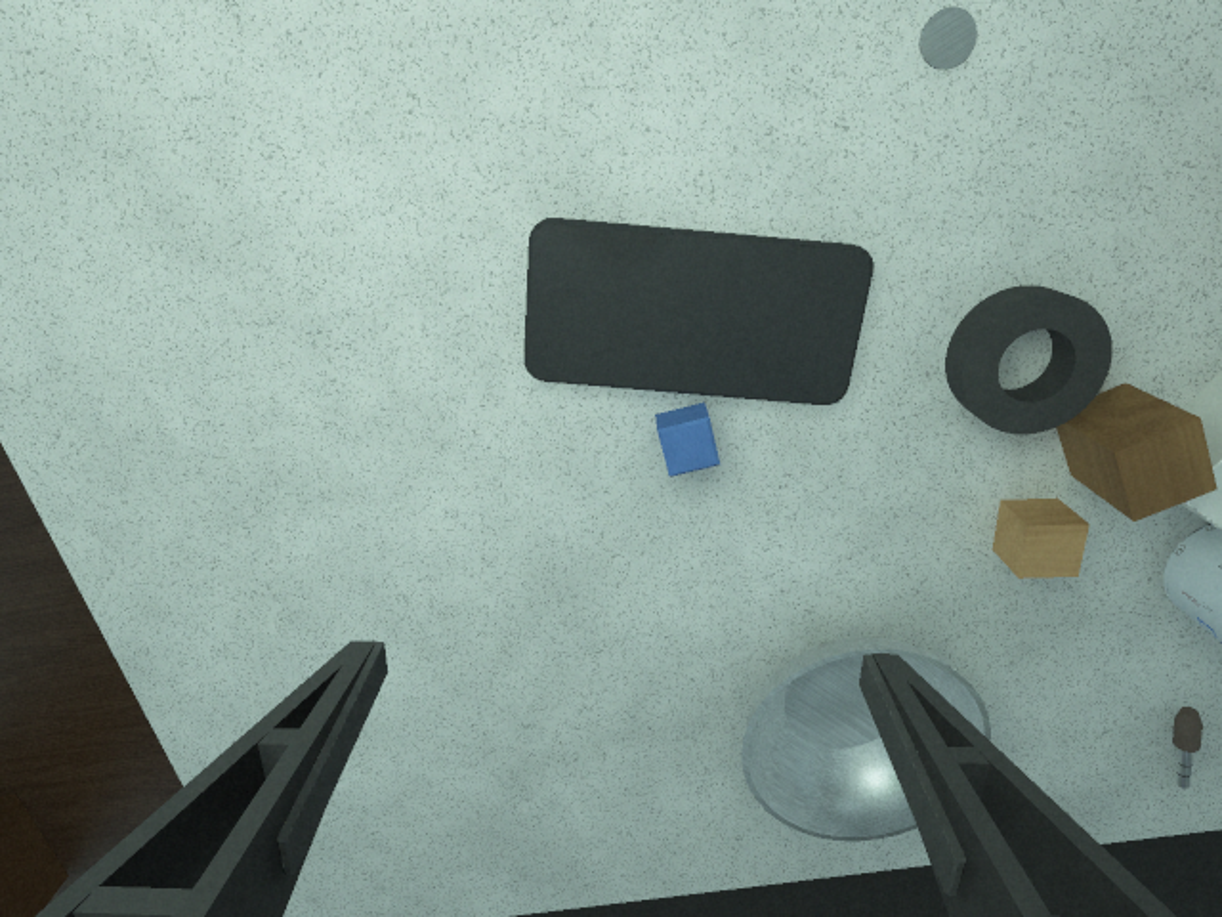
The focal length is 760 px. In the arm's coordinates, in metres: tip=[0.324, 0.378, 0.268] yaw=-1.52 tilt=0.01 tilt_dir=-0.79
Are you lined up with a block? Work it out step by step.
Block: pixel (688, 440)
Going straight down, the gripper lands at: (623, 287)
Error right in the picture ≈ 0.030 m
Error up in the picture ≈ -0.064 m
Picture right, in the arm's axes = (cos(yaw), sin(yaw)) = (cos(-1.52), sin(-1.52)) = (0.051, -0.999)
Picture up, in the arm's axes = (-sin(yaw), cos(yaw)) = (0.999, 0.051)
Move = error right × picture right + error up × picture up = 0.030 × (0.051, -0.999) + (-0.064) × (0.999, 0.051) = (-0.062, -0.033) m
Target = tip + move = (0.324, 0.378) + (-0.062, -0.033) = (0.262, 0.345) m
Distance to move = √((-0.062)² + (-0.033)²) = 0.070 m
Lined up (within 0.02 m)? 0.070 ≥ 0.02, so no
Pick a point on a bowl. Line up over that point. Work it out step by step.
Bowl: pixel (837, 742)
Going straight down, the gripper lands at: (623, 287)
Error right in the picture ≈ 0.122 m
Error up in the picture ≈ -0.247 m
Picture right, in the arm's axes = (cos(yaw), sin(yaw)) = (cos(-1.52), sin(-1.52)) = (0.051, -0.999)
Picture up, in the arm's axes = (-sin(yaw), cos(yaw)) = (0.999, 0.051)
Move = error right × picture right + error up × picture up = 0.122 × (0.051, -0.999) + (-0.247) × (0.999, 0.051) = (-0.241, -0.134) m
Target = tip + move = (0.324, 0.378) + (-0.241, -0.134) = (0.083, 0.244) m
Distance to move = √((-0.241)² + (-0.134)²) = 0.276 m
Lined up to begin with (within 0.02 m)? 0.276 ≥ 0.02, so no
